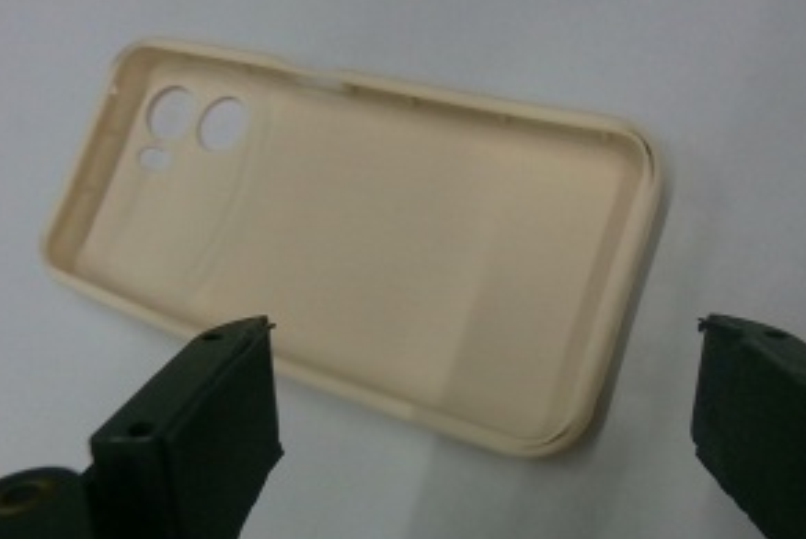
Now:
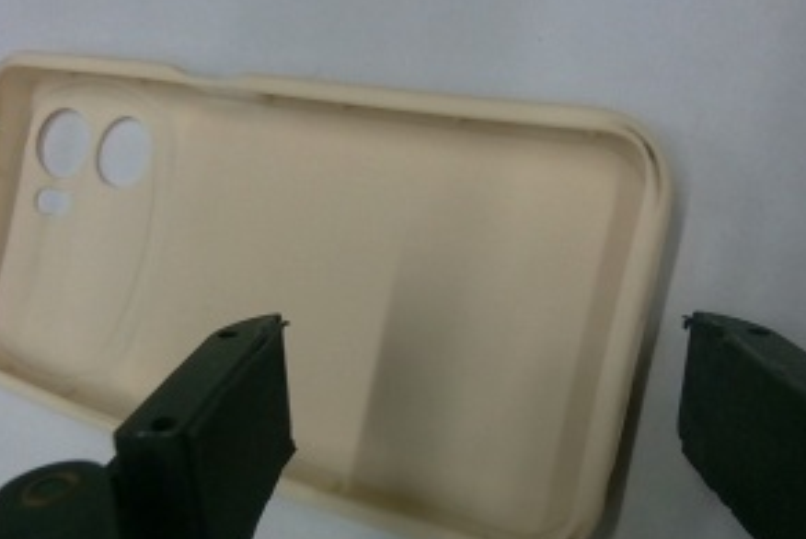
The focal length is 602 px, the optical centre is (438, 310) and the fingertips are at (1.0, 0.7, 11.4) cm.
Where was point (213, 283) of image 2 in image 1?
[286, 232]
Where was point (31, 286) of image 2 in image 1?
[126, 223]
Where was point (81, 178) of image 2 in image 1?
[182, 142]
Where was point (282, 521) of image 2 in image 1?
[327, 422]
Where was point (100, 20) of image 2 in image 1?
[220, 20]
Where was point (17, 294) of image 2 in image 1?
[113, 229]
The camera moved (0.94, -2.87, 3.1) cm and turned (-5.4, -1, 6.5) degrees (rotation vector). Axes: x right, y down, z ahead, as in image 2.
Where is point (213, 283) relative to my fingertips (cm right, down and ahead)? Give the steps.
Match in image 1: (286, 232)
Lens distortion: small
Corrected for the turn = (286, 232) rotated by (5.4, 1, -6.5) degrees = (284, 191)
Shift in y = 191 - 283 = -92 px
Pixels from centre = 191 - 310 = -119 px
Depth = (focal length * move down - pixels from centre * move ahead) / shift = (602 * (-2.87) - (-119) * 3.1) / (-92) = (-1727.74 - (-368.9)) / (-92) = -1358.84 / (-92) = 14.8 cm
Right of the camera = (x - centre x) * depth / focal length = (213 - 438) * 14.8 / 602 = -5.5 cm
Down from the camera = (y - centre y) * depth / focal length = (283 - 310) * 14.8 / 602 = -0.7 cm
Offset = (right, down, depth) - fingertips = (-5.5, -0.7, 14.8) - (1.0, 0.7, 11.4) = (-6.5, -1.4, 3.4) cm
Between the fingers? no
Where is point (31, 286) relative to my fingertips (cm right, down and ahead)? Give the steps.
Match in image 1: (126, 223)
Lens distortion: small
Corrected for the turn = (126, 223) rotated by (5.4, 1, -6.5) degrees = (123, 201)
Shift in x = 123 - 31 = 92 px
Pixels from centre = 123 - 438 = -315 px
Depth = (focal length * move right - pixels from centre * move ahead) / shift = (602 * 0.94 - (-315) * 3.1) / 92 = (565.88 - (-976.5)) / 92 = 1542.38 / 92 = 16.8 cm
Right of the camera = (x - centre x) * depth / focal length = (31 - 438) * 16.8 / 602 = -11.4 cm
Down from the camera = (y - centre y) * depth / focal length = (286 - 310) * 16.8 / 602 = -0.7 cm
Offset = (right, down, depth) - fingertips = (-11.4, -0.7, 16.8) - (1.0, 0.7, 11.4) = (-12.4, -1.4, 5.4) cm
Between the fingers? no
